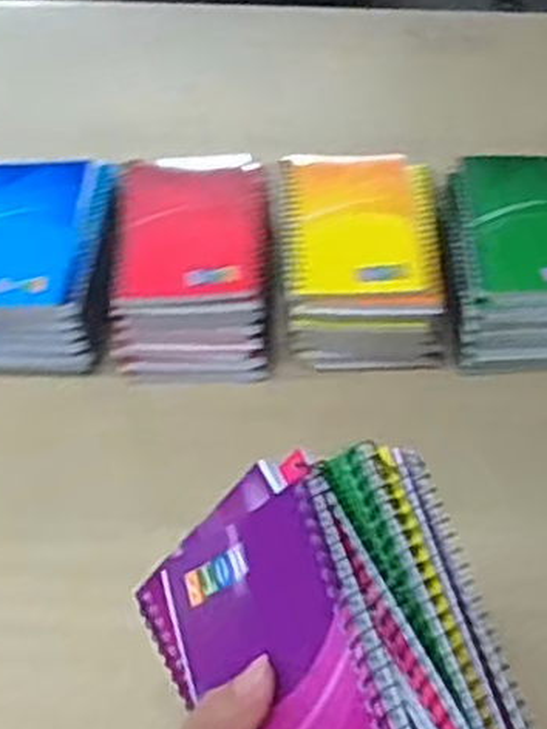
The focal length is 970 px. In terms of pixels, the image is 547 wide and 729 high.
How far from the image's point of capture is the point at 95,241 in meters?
0.63

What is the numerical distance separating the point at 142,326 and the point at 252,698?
297mm

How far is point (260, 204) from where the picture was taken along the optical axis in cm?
65.4

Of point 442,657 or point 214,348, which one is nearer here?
point 442,657

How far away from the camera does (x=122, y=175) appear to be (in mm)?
669

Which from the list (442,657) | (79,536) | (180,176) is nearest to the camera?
(442,657)

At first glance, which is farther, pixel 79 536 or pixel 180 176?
pixel 180 176

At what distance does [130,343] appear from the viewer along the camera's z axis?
0.61m

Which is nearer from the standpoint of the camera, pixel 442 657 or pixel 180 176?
pixel 442 657

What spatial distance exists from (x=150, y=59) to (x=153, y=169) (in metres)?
0.25

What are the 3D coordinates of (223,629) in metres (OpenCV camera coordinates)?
(-0.017, 0.097, 0.378)

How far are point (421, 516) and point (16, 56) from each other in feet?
2.18

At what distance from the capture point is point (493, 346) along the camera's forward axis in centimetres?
61.7

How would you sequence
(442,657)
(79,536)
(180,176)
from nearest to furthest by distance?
(442,657) < (79,536) < (180,176)

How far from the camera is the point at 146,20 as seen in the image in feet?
2.83

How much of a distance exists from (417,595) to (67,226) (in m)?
0.38

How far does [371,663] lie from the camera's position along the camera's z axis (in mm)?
332

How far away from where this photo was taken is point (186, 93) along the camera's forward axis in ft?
2.88

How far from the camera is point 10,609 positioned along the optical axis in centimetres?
55.0

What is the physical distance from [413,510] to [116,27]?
63.5 cm

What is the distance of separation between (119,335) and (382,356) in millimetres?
168

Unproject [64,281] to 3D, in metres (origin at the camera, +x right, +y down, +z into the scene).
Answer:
(-0.127, -0.053, 0.605)

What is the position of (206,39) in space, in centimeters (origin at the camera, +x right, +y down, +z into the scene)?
(-6.2, -30.1, 87.5)
